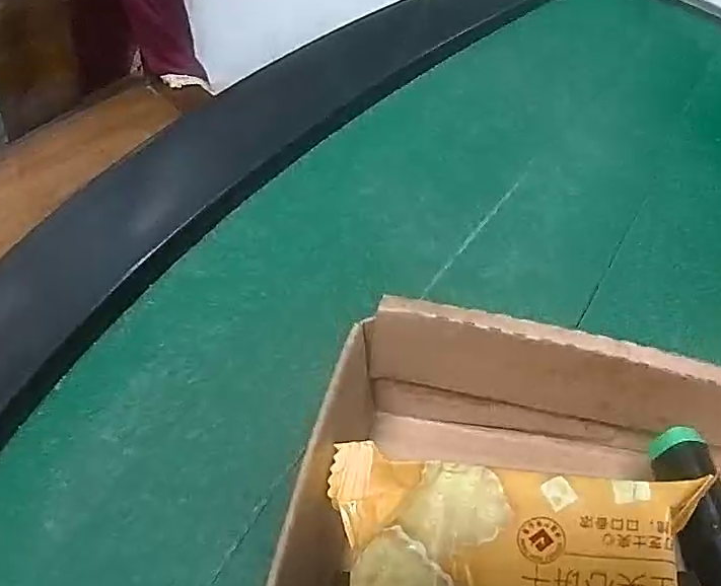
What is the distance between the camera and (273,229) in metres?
0.22

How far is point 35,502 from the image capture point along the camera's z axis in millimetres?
151

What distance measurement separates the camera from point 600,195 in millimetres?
246

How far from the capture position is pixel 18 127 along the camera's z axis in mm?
762

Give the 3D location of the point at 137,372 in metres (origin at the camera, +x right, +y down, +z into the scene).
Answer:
(-0.068, 0.021, 0.180)

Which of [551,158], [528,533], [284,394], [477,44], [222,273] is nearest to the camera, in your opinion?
[528,533]

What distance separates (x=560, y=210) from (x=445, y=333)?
11.6 cm

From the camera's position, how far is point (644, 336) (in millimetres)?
192

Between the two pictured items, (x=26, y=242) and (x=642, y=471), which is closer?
(x=642, y=471)

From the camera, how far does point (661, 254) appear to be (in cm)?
22.2

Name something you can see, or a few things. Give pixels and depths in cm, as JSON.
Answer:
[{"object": "green felt table", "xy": [585, 169], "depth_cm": 25.9}, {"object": "marker", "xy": [707, 529], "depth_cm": 12.3}]

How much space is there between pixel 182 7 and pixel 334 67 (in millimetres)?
640

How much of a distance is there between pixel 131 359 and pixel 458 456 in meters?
0.10

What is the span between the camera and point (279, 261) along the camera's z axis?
0.696 ft

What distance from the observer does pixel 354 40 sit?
1.078ft

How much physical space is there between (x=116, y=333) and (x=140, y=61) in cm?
79.0

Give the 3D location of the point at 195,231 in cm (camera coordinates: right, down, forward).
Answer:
(-6.0, -2.4, 22.1)

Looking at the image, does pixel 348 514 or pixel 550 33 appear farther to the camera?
pixel 550 33
